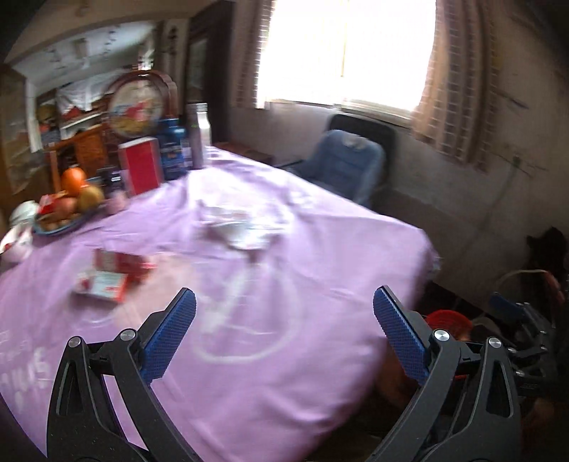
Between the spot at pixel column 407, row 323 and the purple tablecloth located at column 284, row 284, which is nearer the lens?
the spot at pixel column 407, row 323
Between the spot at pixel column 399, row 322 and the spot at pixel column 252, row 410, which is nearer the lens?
the spot at pixel column 399, row 322
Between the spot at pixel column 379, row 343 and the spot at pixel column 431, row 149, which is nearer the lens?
the spot at pixel column 379, row 343
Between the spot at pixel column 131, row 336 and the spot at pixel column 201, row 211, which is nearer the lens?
the spot at pixel column 131, row 336
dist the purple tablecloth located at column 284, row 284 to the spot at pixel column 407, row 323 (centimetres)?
around 23.4 cm
